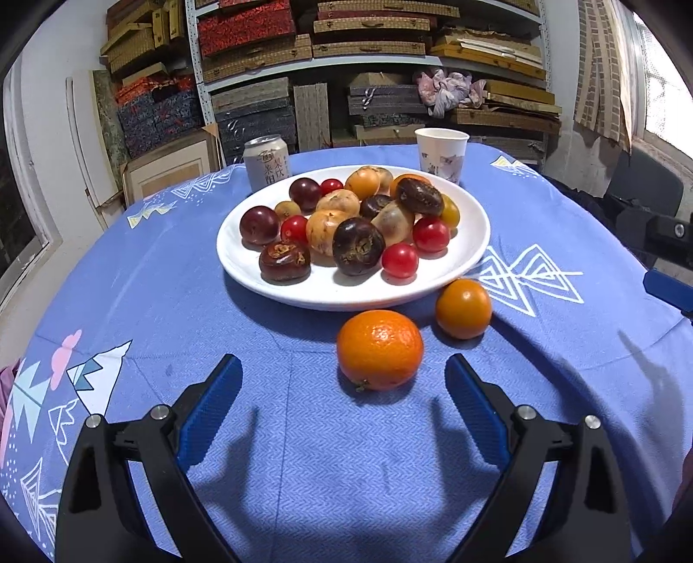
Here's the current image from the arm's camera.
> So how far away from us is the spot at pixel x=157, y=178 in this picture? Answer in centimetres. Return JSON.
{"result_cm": 104.8}
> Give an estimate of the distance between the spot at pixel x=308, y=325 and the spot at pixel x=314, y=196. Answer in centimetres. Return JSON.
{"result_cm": 16.1}
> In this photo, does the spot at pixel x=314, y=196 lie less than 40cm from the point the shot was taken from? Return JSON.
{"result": true}
